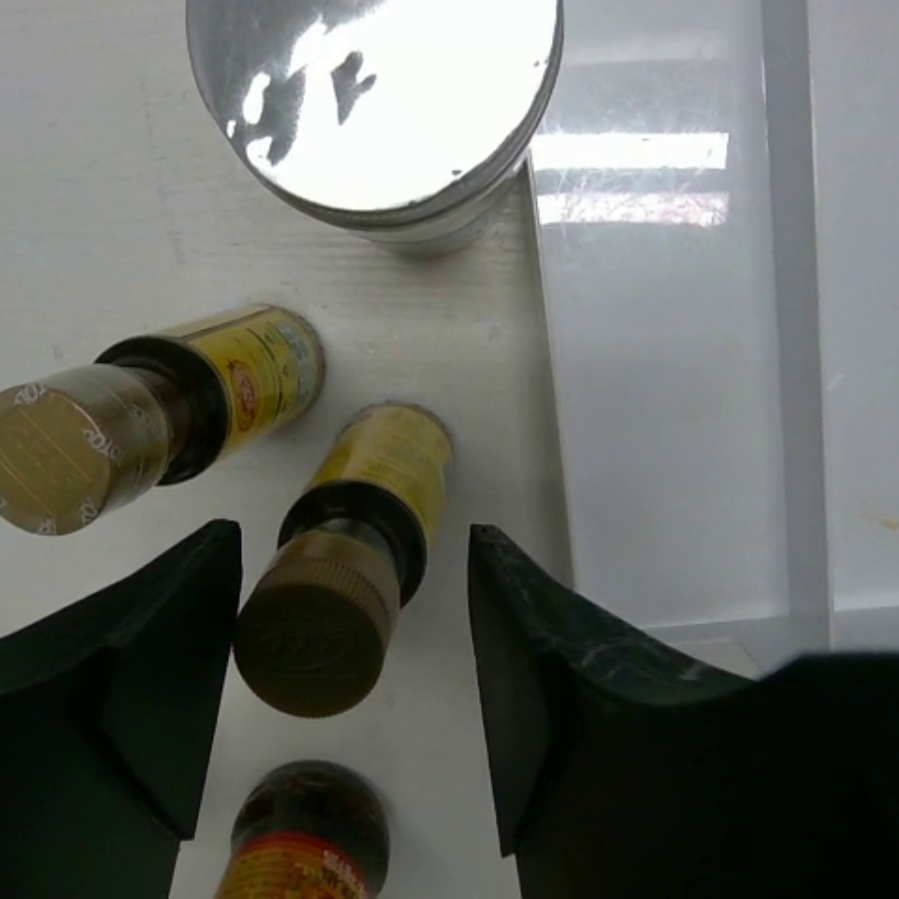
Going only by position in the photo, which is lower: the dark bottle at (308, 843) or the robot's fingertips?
the dark bottle at (308, 843)
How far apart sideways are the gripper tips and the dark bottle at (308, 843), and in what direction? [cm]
left: 2.0
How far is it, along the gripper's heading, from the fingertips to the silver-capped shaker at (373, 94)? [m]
0.031
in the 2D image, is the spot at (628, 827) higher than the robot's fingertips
no
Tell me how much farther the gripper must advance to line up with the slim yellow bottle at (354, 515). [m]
0.010
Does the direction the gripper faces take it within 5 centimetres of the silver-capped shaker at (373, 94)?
no
